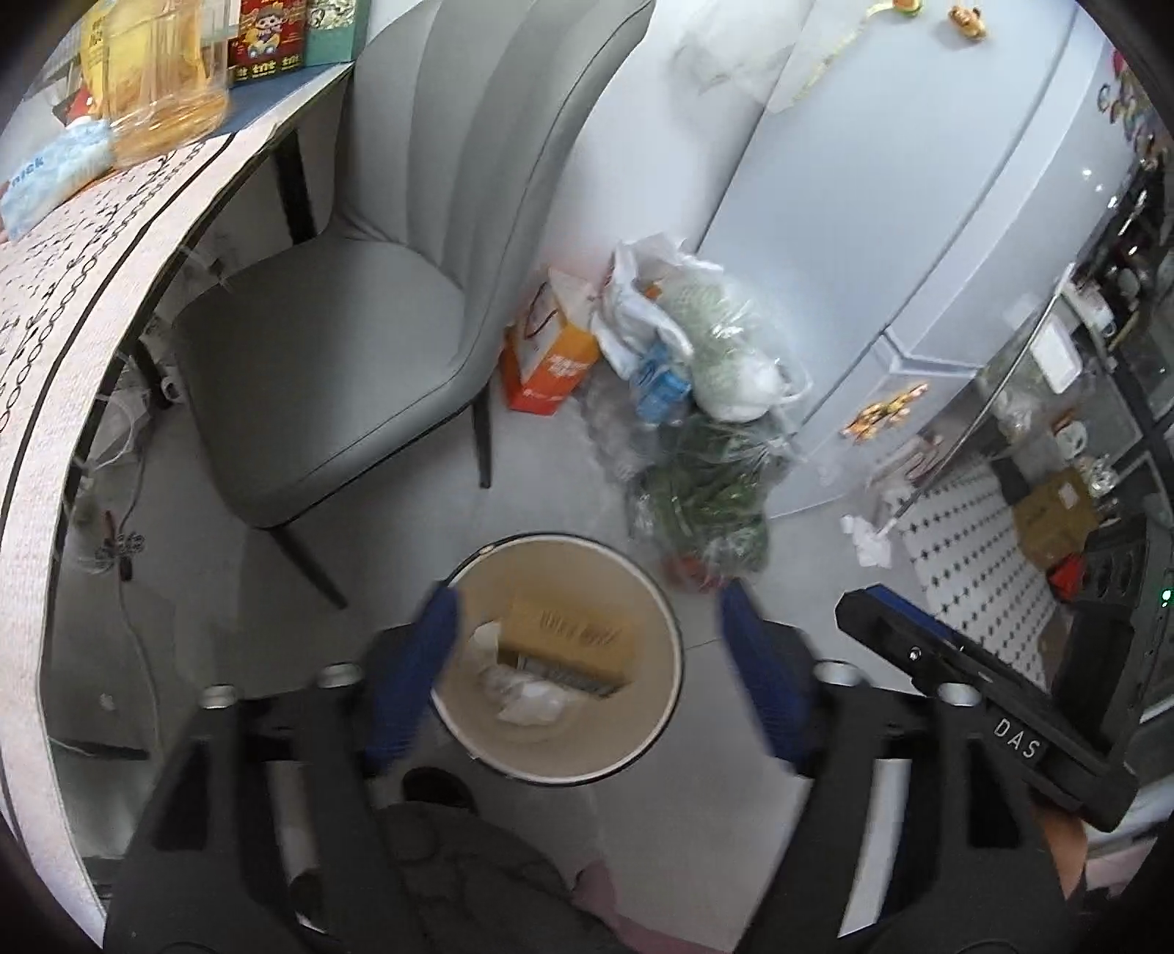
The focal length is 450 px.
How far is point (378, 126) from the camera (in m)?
0.459
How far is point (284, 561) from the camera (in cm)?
72.5
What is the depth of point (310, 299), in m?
0.500
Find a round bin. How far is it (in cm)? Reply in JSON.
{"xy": [601, 737], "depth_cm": 42.9}
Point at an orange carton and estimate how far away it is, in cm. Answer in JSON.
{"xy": [552, 349], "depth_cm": 86.9}
